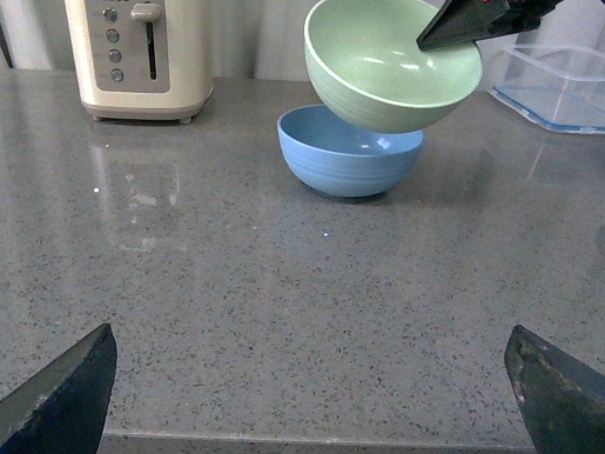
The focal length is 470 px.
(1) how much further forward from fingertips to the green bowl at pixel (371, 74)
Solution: About 0.367 metres.
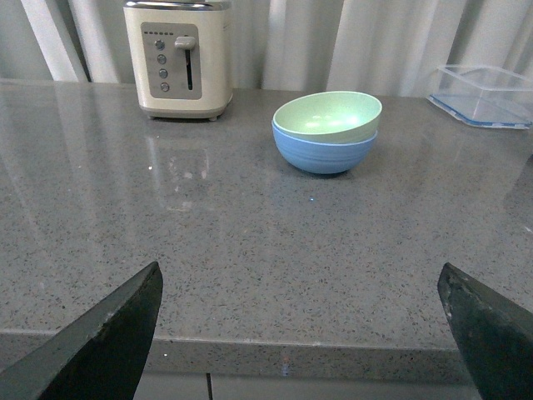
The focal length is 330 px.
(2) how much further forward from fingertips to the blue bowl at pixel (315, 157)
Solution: About 0.291 metres.
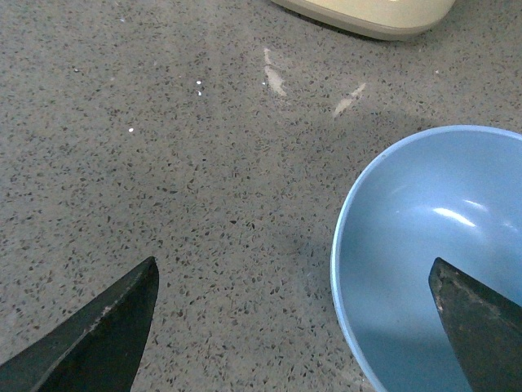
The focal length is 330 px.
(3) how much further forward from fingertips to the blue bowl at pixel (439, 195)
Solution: About 0.079 metres.
